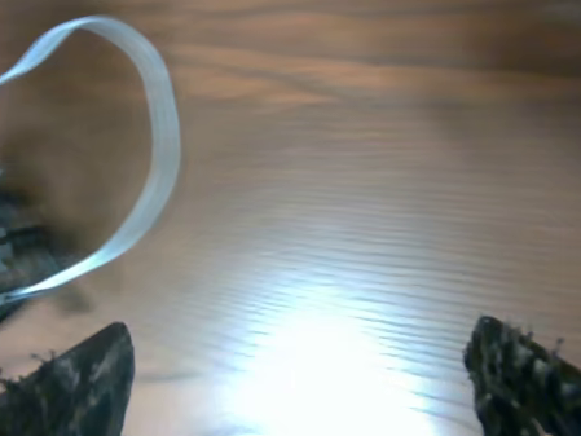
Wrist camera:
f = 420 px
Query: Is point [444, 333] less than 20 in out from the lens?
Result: yes
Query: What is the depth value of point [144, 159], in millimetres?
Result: 277
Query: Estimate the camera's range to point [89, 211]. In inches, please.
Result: 11.6
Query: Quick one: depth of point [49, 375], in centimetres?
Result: 6.9
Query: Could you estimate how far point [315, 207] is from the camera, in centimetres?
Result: 24.1
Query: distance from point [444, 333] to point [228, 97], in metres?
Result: 0.182
